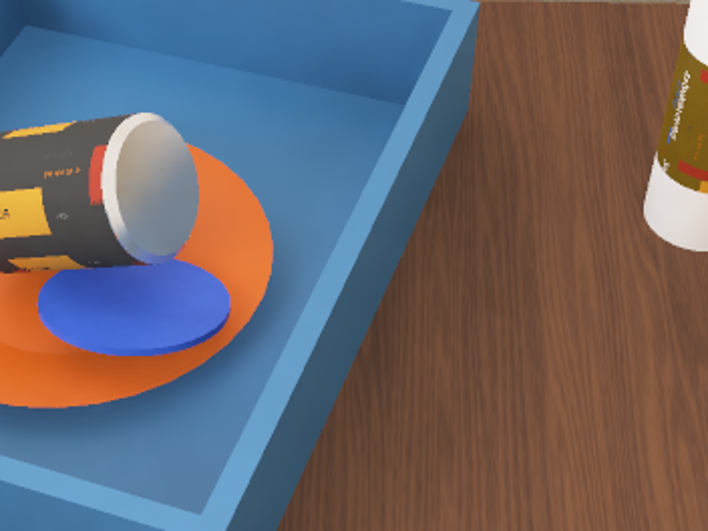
Operator: From this vantage point, how far off is the coaster at [135, 308]? Report lengths in millimeters. Use a full sentence.
Robot: The image puts the coaster at [135, 308] at a depth of 775 mm.
Operator: Please compute the straight-line distance between the coaster at [135, 308] and the surface at [15, 178]. Report lengths in millimeters. Use a full sentence.
Robot: Going straight from the coaster at [135, 308] to the surface at [15, 178] covers 88 mm.
Operator: What's the z-distance of the can at [77, 196] from the camera? Report lengths in millimeters. Use a full sentence.
Robot: Seen from the camera, the can at [77, 196] lies at a depth of 737 mm.
Operator: Is the camera more than 2000 mm away from the surface at [298, 167]?
Robot: No.
Operator: The surface at [73, 161] is how far from the camera? Report lengths in millimeters. Use a full sentence.
Robot: From the lens, the surface at [73, 161] is about 741 mm away.
Operator: please estimate depth for the surface at [421, 192]
Report lengths in millimeters. Tell me briefly.
Robot: The surface at [421, 192] sits 862 mm from the camera.
Operator: Estimate how far from the lens the surface at [192, 479] is. Report lengths in millimeters. Use a full sentence.
Robot: The distance from the camera to the surface at [192, 479] comes out to 731 mm.
